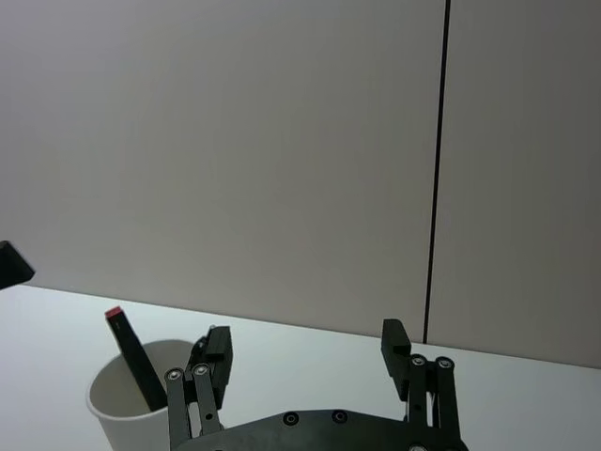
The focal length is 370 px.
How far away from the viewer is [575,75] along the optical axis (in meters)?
0.329

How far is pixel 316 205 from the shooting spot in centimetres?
45.8

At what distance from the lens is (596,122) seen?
0.337 meters

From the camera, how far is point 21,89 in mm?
526

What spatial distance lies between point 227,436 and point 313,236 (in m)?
0.382

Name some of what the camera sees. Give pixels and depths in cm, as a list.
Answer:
- pen holder (116,409): 29.1 cm

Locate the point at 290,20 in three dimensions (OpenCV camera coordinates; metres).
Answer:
(-0.008, -0.217, 0.388)

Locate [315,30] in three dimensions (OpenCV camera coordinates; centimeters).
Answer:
(1.9, -20.4, 38.5)

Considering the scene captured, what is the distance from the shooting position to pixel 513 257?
1.340ft

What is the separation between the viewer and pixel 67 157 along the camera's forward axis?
0.547 meters

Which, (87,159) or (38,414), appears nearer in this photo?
(38,414)

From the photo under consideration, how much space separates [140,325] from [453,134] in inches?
19.31

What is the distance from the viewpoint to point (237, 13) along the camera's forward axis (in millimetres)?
402

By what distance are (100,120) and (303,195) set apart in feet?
0.993

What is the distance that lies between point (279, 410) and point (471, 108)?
36.9 cm

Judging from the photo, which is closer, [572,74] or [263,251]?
[572,74]

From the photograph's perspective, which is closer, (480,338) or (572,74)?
(572,74)

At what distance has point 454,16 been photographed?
1.123 feet
